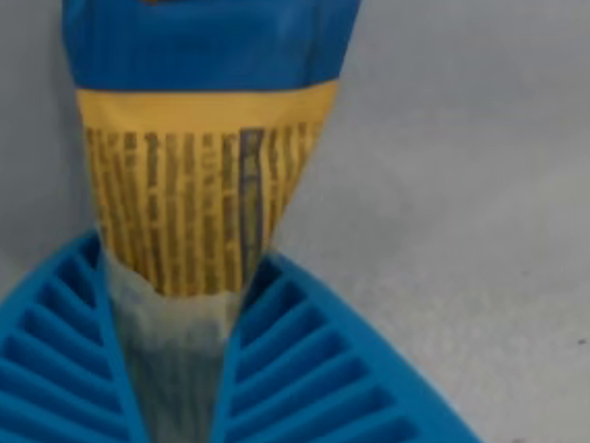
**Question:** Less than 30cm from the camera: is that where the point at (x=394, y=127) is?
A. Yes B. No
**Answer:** A

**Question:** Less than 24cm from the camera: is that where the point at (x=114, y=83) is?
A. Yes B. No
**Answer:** A

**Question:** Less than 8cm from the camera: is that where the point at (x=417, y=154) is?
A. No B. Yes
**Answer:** A

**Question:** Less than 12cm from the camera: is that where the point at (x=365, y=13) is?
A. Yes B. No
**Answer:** B

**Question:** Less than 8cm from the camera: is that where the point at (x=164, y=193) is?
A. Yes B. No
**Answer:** B

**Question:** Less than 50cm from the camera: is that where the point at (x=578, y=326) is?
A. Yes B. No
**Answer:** A

